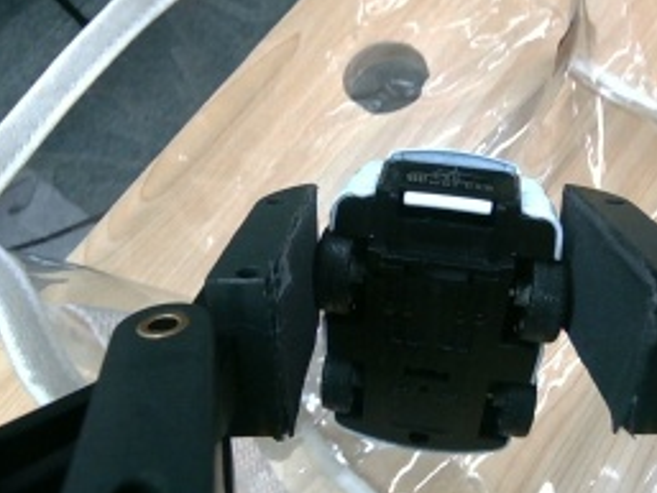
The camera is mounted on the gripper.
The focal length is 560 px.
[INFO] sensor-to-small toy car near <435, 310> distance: 10.3 cm
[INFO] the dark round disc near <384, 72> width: 4.7 cm
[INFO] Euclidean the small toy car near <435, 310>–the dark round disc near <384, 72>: 25.3 cm
